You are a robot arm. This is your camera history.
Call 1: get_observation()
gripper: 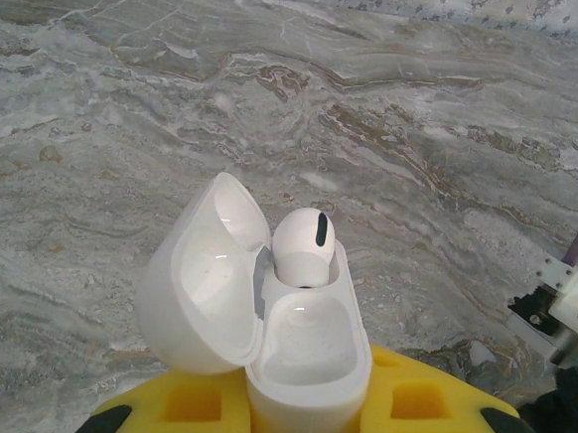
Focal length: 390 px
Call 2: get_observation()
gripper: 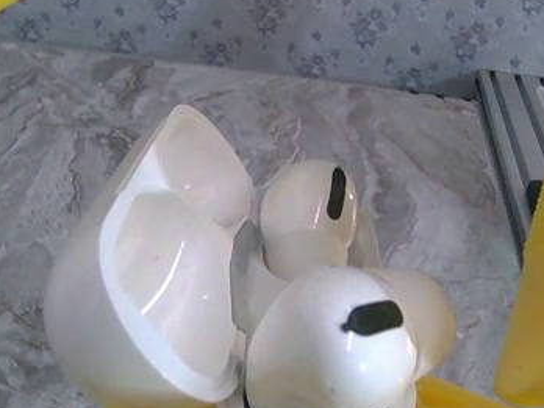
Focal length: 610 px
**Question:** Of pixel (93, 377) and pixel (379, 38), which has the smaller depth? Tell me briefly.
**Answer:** Pretty sure it's pixel (93, 377).

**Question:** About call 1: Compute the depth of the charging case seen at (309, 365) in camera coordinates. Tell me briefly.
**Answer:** Roughly 6.4 cm.

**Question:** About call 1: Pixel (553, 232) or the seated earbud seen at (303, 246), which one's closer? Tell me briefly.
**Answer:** Should be the seated earbud seen at (303, 246).

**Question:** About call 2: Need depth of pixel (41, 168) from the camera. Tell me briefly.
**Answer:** Somewhere near 50.3 cm.

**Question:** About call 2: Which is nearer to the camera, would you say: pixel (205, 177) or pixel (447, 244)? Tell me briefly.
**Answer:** Going with pixel (205, 177).

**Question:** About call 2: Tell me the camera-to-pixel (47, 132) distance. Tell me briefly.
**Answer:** The depth is 54.0 cm.

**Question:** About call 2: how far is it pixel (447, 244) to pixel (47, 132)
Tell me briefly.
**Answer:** I'd say 35.3 cm.

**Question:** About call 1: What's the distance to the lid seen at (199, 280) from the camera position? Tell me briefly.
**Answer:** I'd say 6.2 cm.

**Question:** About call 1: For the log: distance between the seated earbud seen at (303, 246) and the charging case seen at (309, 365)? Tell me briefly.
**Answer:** About 2.3 cm, straight-line.

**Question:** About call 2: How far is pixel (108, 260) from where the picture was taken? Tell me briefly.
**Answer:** 5.9 cm, roughly.

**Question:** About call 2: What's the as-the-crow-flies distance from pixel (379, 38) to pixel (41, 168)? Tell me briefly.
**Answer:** approx 37.6 cm

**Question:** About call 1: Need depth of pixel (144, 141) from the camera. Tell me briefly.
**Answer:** Approximately 30.1 cm.

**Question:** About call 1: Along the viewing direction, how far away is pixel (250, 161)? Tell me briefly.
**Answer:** Somewhere near 31.7 cm.

